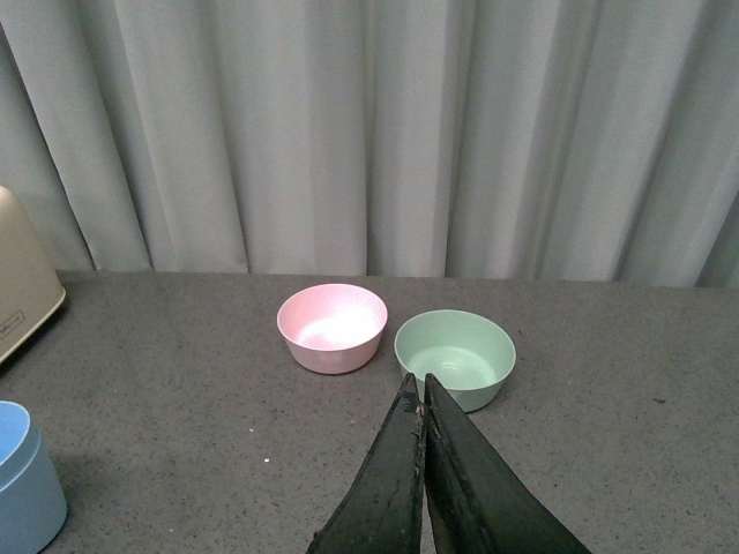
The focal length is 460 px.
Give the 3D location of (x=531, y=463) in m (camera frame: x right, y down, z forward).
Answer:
(0.140, 0.157, 0.396)

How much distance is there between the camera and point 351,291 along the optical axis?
0.56 metres

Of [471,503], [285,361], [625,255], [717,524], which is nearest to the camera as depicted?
[471,503]

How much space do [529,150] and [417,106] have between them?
0.493 feet

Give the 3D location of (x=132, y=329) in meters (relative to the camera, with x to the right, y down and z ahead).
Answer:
(-0.289, 0.057, 0.556)

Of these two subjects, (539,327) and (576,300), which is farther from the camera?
(576,300)

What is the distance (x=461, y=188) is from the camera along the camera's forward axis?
63.8 cm

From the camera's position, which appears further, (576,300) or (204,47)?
(576,300)

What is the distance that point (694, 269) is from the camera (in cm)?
65.1

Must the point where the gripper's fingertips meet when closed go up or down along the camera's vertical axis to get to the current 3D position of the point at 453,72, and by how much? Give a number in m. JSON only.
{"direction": "up", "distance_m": 0.259}

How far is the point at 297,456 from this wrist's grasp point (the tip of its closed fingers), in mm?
335

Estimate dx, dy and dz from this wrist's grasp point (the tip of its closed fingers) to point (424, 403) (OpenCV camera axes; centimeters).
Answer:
(0.3, 0.1, -1.1)

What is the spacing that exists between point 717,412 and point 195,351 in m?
0.55

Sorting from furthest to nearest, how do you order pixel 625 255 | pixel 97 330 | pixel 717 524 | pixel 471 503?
pixel 625 255 → pixel 97 330 → pixel 717 524 → pixel 471 503

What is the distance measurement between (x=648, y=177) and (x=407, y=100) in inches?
13.03

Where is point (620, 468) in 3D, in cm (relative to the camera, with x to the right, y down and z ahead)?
(21.5, 16.0, 39.2)

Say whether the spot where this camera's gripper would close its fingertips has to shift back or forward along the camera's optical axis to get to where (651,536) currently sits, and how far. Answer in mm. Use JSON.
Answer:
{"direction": "forward", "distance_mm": 242}

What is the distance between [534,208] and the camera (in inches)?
24.67

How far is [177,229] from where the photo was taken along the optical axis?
62.2 centimetres

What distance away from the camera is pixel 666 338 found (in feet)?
1.77

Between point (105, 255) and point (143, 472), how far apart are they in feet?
1.26

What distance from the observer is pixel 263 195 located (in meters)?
0.61

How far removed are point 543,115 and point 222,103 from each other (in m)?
0.39

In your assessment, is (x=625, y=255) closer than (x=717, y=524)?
No

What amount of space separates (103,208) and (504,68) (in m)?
0.54

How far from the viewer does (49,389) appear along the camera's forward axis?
1.548 ft

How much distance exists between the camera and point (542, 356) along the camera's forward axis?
0.51m
